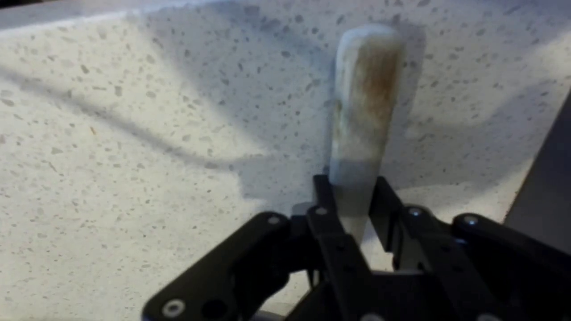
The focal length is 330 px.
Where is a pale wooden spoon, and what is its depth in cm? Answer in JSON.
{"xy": [368, 98], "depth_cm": 12.5}
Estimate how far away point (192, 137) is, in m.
0.15
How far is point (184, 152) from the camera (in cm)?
15.3
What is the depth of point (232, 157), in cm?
15.8
